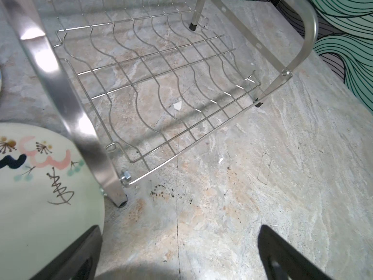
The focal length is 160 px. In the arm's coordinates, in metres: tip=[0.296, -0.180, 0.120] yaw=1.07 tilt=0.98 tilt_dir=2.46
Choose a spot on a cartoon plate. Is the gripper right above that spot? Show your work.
Cartoon plate: at (14, 191)
Going straight down, the gripper lands at: (153, 233)
Offset right in the picture: about -0.146 m
Offset up in the picture: about 0.038 m
Picture right, in the arm's axes = (cos(yaw), sin(yaw)) = (cos(1.07), sin(1.07)) = (0.480, 0.877)
Picture up, in the arm's axes = (-sin(yaw), cos(yaw)) = (-0.877, 0.480)
Move = offset right * picture right + offset up * picture up = -0.146 * (0.480, 0.877) + 0.038 * (-0.877, 0.480) = (-0.103, -0.110) m
Target = tip + move = (0.296, -0.180) + (-0.103, -0.110) = (0.193, -0.290) m
Length of the move = sqrt((-0.103)^2 + (-0.110)^2) = 0.151 m
Lined up (within 0.02 m)? 0.151 >= 0.02, so no
